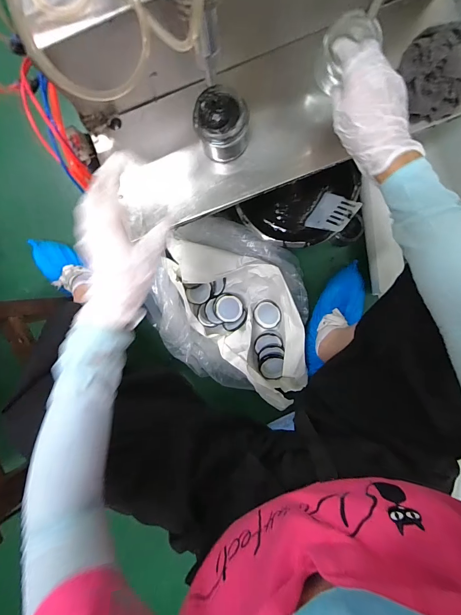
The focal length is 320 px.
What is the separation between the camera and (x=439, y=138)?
629mm

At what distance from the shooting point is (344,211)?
66.0cm

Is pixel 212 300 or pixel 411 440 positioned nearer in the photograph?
pixel 411 440

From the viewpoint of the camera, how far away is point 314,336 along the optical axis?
67.9 cm

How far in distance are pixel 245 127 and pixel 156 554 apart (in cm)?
71.3

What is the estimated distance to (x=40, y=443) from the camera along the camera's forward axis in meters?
0.30

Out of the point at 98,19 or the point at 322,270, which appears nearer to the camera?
the point at 98,19

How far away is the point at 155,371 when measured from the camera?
0.70 meters

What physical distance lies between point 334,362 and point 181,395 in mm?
354

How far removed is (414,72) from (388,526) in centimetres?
49.0

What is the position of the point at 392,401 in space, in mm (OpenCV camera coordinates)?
(215, 124, 418)

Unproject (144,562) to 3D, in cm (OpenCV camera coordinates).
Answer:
(-15.6, 46.2, 57.3)

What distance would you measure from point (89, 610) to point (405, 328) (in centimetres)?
41.8

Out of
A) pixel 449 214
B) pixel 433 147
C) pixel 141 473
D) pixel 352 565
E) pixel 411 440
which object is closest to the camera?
pixel 352 565

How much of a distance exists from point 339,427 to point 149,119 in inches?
20.30

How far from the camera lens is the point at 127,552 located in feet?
1.88

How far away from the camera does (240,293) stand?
744mm

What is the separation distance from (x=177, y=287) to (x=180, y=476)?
34.9 cm

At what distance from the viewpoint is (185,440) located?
1.534 ft

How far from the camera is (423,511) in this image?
0.750 ft

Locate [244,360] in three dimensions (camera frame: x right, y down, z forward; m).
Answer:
(0.029, 0.109, 0.651)

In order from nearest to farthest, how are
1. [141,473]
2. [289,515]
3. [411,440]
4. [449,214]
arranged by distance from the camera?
[289,515], [449,214], [411,440], [141,473]

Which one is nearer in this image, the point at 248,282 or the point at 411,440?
the point at 411,440
